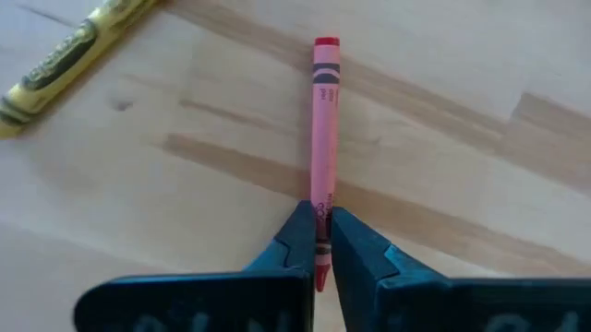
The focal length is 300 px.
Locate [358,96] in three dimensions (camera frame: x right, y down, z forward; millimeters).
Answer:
(21, -25, 108)

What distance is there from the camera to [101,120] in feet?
0.330

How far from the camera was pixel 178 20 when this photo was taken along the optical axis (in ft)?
0.318

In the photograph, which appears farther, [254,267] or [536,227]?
[536,227]

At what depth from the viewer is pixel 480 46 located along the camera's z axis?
10.9 cm

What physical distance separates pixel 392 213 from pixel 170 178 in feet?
0.279

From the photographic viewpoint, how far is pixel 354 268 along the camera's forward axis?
7.3 centimetres

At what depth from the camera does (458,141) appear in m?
0.115

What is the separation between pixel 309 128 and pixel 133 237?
0.250 ft

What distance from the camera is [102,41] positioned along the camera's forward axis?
9.3cm

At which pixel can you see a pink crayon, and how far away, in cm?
(324, 138), 10.3 cm

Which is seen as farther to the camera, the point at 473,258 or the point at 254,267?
the point at 473,258

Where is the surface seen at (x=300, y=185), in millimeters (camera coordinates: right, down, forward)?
(0, 7, 112)

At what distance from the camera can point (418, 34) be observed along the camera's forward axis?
0.106m

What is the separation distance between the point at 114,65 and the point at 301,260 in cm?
8.8

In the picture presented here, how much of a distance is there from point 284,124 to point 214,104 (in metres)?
0.025

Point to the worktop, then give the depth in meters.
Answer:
(462, 120), 0.114 meters

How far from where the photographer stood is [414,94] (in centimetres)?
11.0

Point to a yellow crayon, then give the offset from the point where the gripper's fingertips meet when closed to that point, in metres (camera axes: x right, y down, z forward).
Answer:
[68,51], offset (-0.081, -0.054, -0.019)

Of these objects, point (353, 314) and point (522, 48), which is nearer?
point (353, 314)
